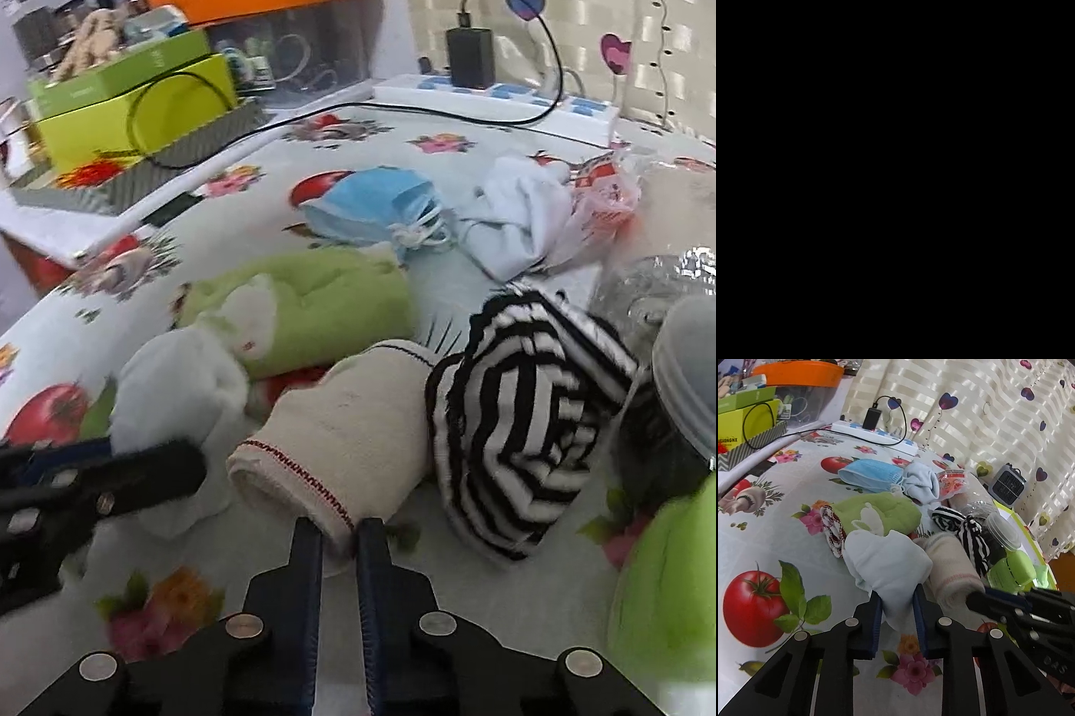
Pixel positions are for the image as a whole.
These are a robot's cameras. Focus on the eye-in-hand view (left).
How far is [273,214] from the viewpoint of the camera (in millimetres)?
325

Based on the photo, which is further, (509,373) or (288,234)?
(288,234)

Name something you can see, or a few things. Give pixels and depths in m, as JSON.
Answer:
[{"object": "black-and-white striped sock", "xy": [521, 406], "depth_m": 0.123}, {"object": "cream sock", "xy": [344, 429], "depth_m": 0.126}]

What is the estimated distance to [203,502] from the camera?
154 millimetres

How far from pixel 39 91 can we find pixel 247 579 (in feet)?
2.667

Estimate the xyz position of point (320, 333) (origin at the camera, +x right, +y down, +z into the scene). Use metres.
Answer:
(-0.016, -0.011, 0.201)

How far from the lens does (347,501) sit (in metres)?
0.114

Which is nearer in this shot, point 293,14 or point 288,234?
point 288,234

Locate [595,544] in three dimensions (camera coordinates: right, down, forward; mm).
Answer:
(84, 62, 141)

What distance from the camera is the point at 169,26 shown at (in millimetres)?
479

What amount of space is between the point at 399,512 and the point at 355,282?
10.0 cm

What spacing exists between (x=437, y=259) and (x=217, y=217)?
0.582 ft

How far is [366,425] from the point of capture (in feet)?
0.426

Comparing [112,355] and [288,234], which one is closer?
[112,355]

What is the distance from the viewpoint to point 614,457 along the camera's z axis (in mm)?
161

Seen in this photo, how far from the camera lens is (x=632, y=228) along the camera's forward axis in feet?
0.581

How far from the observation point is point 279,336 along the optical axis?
201 mm

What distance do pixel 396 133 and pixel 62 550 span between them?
42.5cm
